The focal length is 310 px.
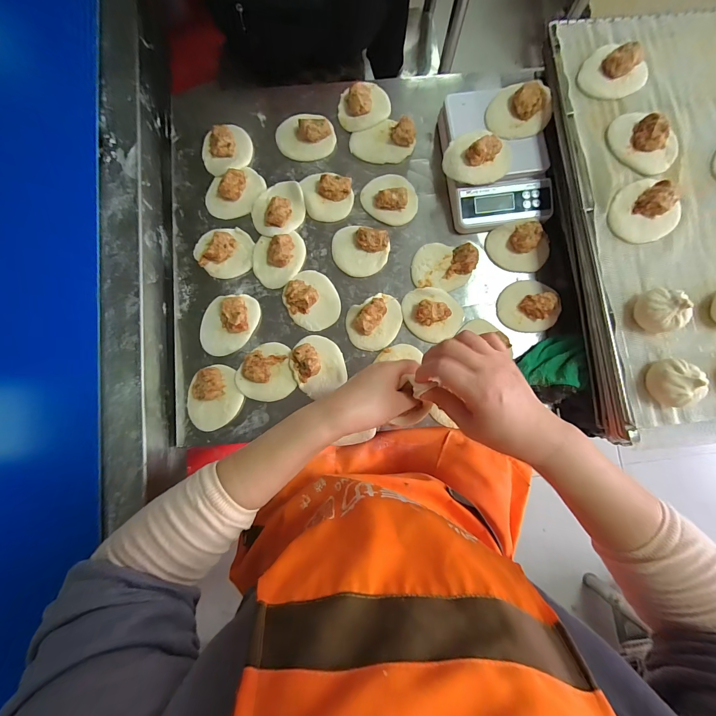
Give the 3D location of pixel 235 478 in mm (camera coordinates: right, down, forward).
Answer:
(-110, 108, 277)

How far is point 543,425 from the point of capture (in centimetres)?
27.6

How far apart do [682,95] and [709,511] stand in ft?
5.791

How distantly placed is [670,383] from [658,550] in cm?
21.1

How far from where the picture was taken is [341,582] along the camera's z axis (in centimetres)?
23.9

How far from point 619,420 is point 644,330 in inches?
4.82

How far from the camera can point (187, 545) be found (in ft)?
0.867

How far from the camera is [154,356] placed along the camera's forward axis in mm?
461

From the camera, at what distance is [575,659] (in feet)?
0.690

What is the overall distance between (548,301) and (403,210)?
0.884ft

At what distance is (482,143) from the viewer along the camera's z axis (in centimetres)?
44.9

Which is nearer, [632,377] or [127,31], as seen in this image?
[632,377]

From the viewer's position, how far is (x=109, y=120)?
1.565 ft

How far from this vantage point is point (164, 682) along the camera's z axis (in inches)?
7.71

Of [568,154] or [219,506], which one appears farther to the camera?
[568,154]

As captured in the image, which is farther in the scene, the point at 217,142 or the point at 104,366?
the point at 217,142

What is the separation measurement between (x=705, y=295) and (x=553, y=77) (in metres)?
0.379

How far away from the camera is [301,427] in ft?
0.959

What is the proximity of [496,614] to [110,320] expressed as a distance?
559 millimetres

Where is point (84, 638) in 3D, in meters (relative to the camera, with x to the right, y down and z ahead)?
(-0.184, 0.189, 0.207)

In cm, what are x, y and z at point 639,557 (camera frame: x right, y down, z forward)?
(24.4, 17.3, 26.7)

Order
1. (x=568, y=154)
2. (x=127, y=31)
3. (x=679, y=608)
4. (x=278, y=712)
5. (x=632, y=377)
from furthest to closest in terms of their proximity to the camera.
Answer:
(x=127, y=31) > (x=568, y=154) > (x=632, y=377) > (x=679, y=608) > (x=278, y=712)

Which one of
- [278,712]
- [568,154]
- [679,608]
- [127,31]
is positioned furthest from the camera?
[127,31]
